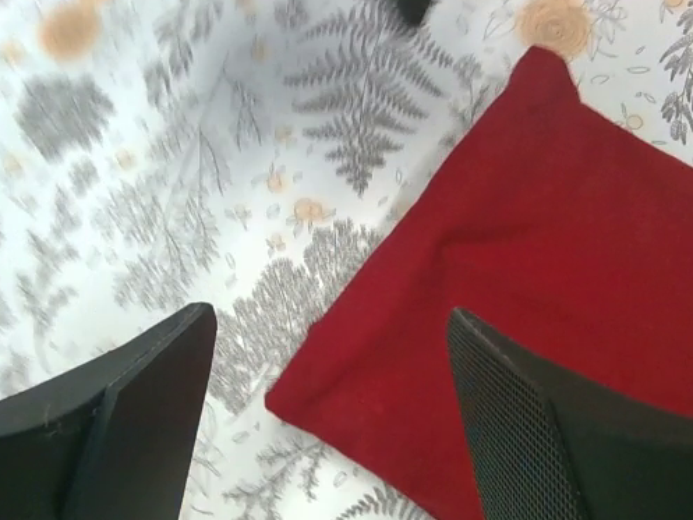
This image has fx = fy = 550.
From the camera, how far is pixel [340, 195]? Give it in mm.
326 mm

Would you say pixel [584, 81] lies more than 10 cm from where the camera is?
Yes

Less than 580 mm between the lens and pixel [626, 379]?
Yes

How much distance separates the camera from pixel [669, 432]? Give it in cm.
6.7 cm

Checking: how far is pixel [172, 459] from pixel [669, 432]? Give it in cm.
9.2 cm

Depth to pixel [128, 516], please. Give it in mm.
90 mm

